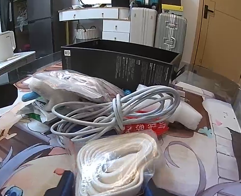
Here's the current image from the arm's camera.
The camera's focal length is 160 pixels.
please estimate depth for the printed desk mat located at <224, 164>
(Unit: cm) I'd say 14.5 cm.
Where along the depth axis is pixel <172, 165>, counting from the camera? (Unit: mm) Maybe 141 mm.
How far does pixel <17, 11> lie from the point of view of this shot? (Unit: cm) I'd estimate 207.2 cm.
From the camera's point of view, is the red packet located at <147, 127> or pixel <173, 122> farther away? Pixel <173, 122> is more distant.
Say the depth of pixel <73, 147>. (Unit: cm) That's 13.1 cm.
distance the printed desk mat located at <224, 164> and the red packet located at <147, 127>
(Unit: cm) ~10.5 cm
